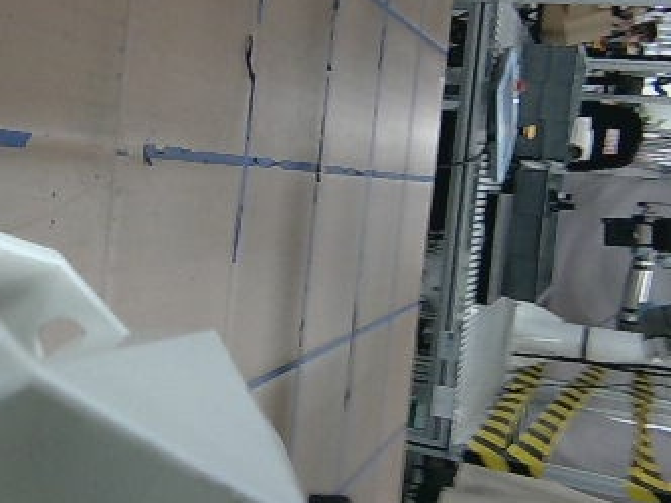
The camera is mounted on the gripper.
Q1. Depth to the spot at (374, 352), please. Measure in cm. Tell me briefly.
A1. From the viewpoint of this photo, the spot at (374, 352) is 155.3 cm away.

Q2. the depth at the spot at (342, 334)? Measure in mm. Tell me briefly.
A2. Along the camera's viewing axis, the spot at (342, 334) is 1342 mm out.

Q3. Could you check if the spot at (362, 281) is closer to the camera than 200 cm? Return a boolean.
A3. true

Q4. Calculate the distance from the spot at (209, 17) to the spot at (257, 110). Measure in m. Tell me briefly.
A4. Going straight from the spot at (209, 17) to the spot at (257, 110) covers 0.152 m.

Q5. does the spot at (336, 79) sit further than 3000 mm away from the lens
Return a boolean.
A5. false

